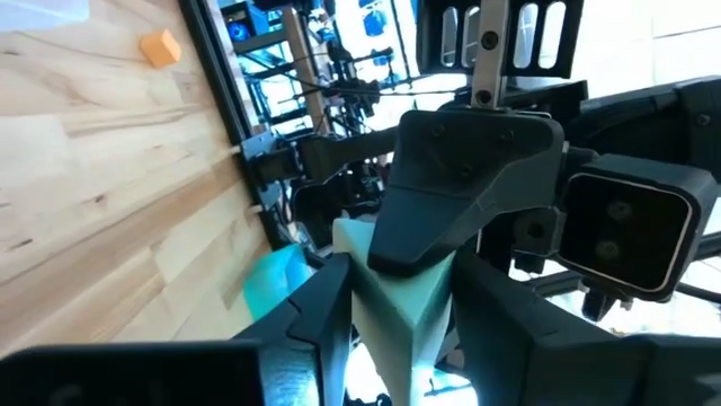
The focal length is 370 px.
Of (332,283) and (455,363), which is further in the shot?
(455,363)

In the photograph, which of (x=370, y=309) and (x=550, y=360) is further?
(x=370, y=309)

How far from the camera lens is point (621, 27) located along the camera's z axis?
2.562m

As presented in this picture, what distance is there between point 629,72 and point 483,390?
10.713 ft

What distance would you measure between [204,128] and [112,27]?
0.171 metres

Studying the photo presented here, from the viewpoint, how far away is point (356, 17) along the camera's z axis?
9.812ft

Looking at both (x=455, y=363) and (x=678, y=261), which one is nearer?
(x=678, y=261)

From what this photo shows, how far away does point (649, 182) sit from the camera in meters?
0.136

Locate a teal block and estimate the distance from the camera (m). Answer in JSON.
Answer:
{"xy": [394, 320], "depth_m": 0.091}

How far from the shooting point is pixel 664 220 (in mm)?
136

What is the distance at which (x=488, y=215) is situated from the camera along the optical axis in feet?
0.387

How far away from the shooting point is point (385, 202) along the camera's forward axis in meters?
0.117

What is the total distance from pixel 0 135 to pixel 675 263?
382 millimetres

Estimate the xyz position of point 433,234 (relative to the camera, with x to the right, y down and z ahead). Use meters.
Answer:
(0.019, 0.008, 0.103)

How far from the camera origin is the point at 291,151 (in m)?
0.640

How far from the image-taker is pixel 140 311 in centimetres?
32.2

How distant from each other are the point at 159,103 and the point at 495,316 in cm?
47.6

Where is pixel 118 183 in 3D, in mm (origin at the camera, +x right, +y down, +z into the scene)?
(-228, -22, 337)
